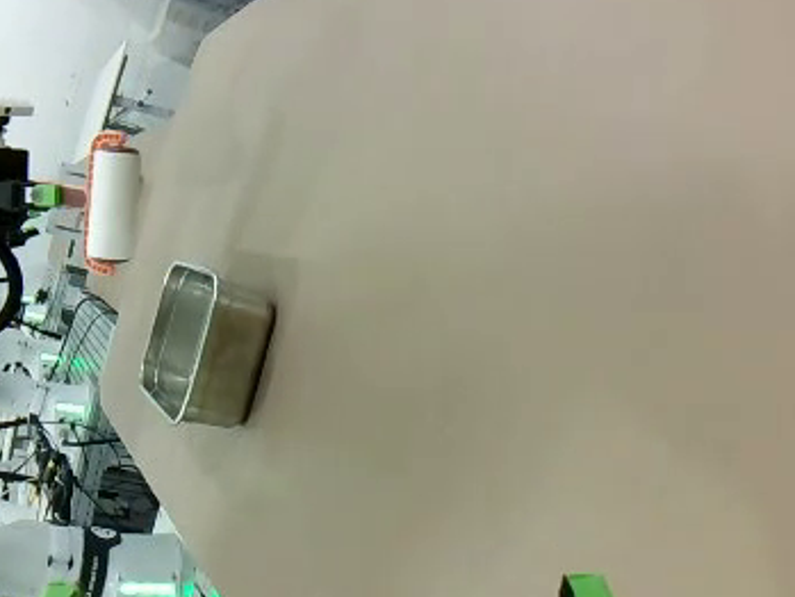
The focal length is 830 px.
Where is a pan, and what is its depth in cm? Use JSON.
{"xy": [210, 347], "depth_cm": 62.4}
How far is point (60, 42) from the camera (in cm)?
443.0
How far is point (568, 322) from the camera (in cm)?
35.1
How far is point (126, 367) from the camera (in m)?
1.111
